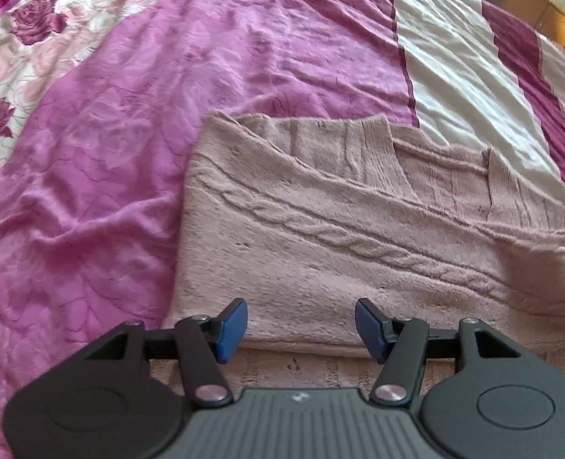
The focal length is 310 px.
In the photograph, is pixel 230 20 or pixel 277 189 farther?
pixel 230 20

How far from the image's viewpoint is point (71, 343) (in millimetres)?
155

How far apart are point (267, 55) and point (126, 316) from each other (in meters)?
0.317

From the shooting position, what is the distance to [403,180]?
266 mm

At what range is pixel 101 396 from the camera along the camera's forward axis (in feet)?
0.175

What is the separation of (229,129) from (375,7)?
1.494 feet

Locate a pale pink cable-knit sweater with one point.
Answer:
[338,240]

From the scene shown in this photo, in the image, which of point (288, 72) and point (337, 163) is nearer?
point (337, 163)

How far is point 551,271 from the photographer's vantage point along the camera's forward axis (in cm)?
19.2

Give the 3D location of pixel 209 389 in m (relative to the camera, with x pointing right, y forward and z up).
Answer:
(-0.017, 0.062, -0.036)

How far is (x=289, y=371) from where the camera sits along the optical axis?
17.6cm

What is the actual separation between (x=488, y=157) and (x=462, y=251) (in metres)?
0.153

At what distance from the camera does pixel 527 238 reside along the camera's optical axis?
0.244 metres

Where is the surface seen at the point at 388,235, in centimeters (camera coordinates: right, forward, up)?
(8.1, 22.5, -0.5)

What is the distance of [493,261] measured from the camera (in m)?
0.223

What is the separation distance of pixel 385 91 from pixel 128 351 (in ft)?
1.185

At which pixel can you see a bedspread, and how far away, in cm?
(103, 173), 22.5 cm

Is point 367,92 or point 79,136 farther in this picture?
point 367,92

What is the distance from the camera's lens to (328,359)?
0.603 feet
